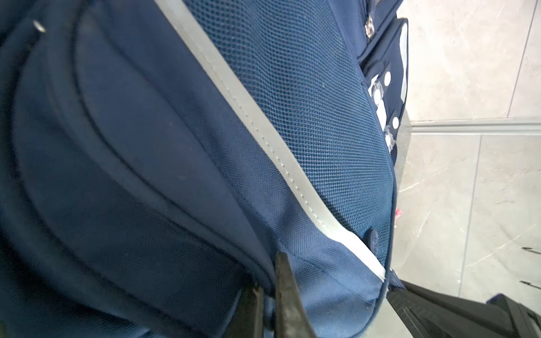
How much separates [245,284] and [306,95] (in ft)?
0.285

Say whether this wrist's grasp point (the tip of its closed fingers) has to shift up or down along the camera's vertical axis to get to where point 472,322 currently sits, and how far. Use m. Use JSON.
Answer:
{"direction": "down", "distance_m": 0.068}

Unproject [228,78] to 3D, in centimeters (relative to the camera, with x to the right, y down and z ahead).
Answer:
(-1.5, -2.9, 7.1)

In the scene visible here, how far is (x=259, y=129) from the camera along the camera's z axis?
0.279 feet

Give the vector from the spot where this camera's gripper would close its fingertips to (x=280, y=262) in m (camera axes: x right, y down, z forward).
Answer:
(0.006, -0.007, -0.007)

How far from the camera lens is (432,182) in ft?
2.158

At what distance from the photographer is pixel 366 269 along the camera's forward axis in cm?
13.1

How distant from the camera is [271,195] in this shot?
97 millimetres

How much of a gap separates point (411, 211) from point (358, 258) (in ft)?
2.322

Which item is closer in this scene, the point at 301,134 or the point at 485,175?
the point at 301,134

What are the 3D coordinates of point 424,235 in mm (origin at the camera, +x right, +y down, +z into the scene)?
(511, 230, 624)

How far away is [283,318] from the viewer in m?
0.065

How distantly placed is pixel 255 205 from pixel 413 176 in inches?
31.85

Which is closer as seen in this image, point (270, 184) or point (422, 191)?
point (270, 184)

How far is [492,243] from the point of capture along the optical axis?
526 millimetres

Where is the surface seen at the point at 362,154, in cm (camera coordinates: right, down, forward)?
(6.8, -0.5, 13.7)

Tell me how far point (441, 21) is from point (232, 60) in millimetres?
582

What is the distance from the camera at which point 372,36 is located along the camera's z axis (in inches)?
7.03

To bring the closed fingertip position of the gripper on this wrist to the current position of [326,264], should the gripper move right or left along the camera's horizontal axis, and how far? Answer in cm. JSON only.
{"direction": "right", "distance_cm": 3.6}

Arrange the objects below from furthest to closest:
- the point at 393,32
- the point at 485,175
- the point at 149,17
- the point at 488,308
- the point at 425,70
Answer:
1. the point at 485,175
2. the point at 425,70
3. the point at 393,32
4. the point at 488,308
5. the point at 149,17

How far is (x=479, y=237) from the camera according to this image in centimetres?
54.5

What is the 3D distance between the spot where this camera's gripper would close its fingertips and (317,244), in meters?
0.034

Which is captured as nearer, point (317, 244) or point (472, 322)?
point (317, 244)

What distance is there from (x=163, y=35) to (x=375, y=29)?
0.197m

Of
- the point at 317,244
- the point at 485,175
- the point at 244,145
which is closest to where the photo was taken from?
the point at 244,145

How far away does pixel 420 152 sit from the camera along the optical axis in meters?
0.707

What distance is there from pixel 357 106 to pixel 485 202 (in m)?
0.738
